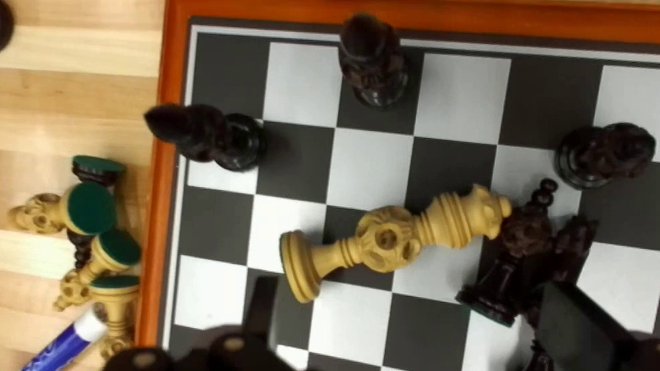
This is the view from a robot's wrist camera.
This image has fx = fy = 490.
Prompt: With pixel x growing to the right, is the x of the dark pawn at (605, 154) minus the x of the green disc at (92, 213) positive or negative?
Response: Positive.

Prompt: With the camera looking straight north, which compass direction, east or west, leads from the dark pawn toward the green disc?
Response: West.

